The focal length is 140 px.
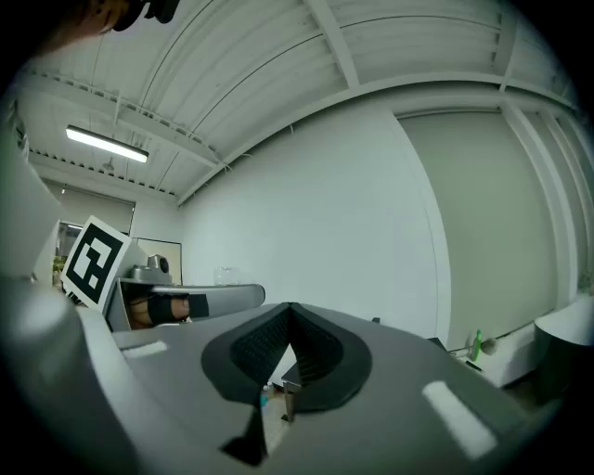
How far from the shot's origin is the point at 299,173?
4.091 ft

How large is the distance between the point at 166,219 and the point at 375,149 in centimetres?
398.8

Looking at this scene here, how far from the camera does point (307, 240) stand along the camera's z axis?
110.3 cm

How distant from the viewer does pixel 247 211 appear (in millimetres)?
1529

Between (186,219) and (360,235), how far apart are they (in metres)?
3.374

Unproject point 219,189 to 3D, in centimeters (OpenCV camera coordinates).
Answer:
(-121.5, -70.9, 197.9)

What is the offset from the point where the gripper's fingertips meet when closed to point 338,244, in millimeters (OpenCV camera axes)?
(301, 15, 870)

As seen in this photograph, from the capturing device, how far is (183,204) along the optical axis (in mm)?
2899

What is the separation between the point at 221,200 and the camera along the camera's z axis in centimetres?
188.1

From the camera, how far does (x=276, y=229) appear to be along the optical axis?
1.277 meters

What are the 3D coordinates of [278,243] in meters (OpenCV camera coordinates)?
(-0.162, 0.077, 1.237)

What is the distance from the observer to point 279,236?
1.246 meters

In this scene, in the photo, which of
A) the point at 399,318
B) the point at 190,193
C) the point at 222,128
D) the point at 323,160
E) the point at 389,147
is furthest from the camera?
the point at 190,193

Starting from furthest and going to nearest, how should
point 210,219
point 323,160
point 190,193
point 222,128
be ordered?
point 190,193 > point 210,219 > point 222,128 > point 323,160

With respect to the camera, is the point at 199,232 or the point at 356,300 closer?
the point at 356,300

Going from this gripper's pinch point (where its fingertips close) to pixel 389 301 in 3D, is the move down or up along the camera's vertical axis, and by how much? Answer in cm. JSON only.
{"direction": "down", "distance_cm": 36.6}

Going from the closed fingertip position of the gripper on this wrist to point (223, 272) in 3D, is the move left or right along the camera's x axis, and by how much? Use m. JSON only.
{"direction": "left", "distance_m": 0.681}

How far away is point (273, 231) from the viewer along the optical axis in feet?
4.238

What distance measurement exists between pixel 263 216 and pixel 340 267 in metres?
0.887

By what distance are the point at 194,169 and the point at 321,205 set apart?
2390 millimetres

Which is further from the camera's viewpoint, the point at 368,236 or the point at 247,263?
the point at 247,263

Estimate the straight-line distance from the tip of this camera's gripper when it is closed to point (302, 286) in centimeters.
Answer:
101.8

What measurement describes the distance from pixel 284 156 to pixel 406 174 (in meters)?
1.149

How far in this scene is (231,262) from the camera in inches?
60.89

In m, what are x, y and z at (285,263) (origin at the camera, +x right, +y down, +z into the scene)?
(-0.099, 0.247, 1.170)

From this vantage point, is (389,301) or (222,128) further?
(222,128)

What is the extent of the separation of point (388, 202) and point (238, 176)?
177.5 centimetres
